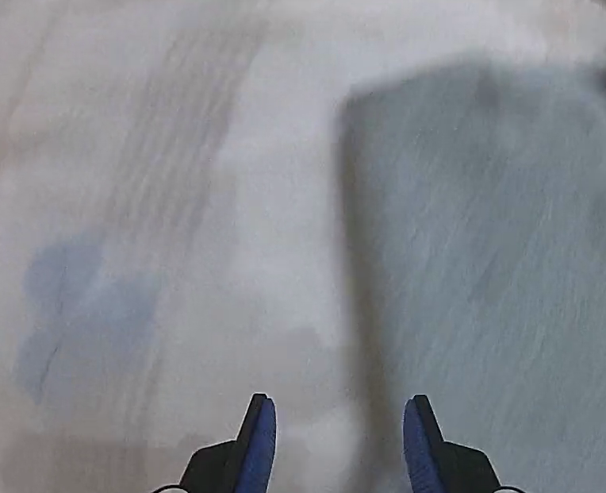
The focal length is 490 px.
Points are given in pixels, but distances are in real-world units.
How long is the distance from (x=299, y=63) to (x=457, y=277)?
0.13 metres

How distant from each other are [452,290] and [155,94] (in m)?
0.17

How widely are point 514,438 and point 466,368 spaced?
3.4 centimetres

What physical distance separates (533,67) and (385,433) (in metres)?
0.19

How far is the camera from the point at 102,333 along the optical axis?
206 mm

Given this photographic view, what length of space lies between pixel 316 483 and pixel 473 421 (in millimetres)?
66

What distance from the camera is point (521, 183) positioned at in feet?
0.62

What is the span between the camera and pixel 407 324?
0.595ft

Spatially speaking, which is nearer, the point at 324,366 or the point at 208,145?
the point at 324,366

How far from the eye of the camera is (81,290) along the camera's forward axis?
0.21 meters

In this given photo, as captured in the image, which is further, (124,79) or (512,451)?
(124,79)

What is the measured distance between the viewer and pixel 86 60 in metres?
0.25

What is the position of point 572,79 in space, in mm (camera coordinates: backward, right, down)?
(-208, 132, -87)

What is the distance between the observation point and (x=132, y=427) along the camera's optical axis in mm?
193

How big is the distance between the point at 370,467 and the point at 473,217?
10.8cm

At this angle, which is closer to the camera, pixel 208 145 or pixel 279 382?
pixel 279 382

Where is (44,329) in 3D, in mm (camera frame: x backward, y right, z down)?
(-212, -127, 38)

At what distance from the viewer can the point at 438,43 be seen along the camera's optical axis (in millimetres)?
223

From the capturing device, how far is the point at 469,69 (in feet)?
0.70

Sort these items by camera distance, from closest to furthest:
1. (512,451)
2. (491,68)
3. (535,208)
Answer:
(512,451) < (535,208) < (491,68)

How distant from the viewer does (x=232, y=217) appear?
0.21 metres

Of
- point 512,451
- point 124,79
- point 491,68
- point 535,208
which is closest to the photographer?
point 512,451

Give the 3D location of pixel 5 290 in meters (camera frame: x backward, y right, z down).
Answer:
(-0.221, -0.156, 0.019)
